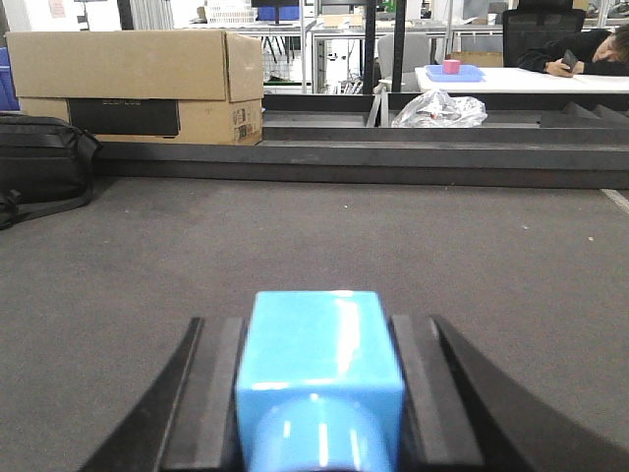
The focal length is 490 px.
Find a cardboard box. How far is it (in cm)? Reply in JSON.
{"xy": [182, 86], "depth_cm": 95.5}
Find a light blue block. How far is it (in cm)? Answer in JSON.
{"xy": [319, 383], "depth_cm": 8.4}
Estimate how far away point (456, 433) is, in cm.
9.6
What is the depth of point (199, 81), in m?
0.948
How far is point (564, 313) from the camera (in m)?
0.583
